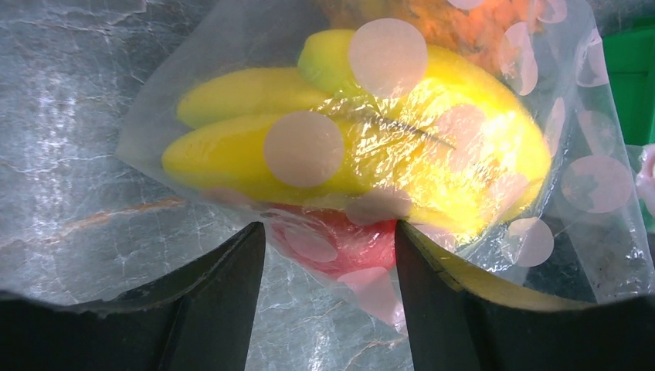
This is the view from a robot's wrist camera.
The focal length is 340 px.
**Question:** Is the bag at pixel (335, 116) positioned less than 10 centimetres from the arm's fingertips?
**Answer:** Yes.

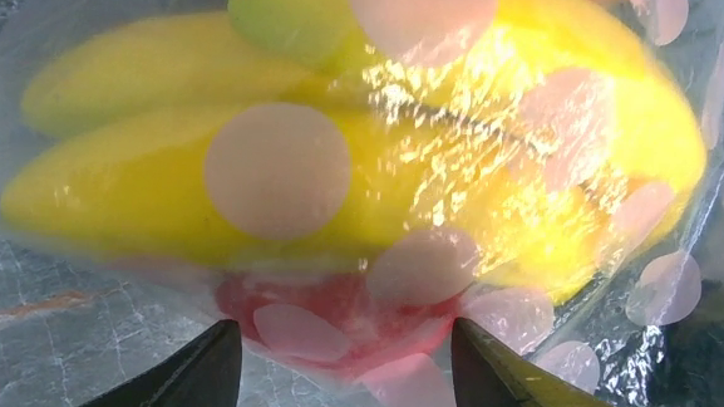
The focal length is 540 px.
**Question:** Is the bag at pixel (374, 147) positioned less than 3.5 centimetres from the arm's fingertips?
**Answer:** No.

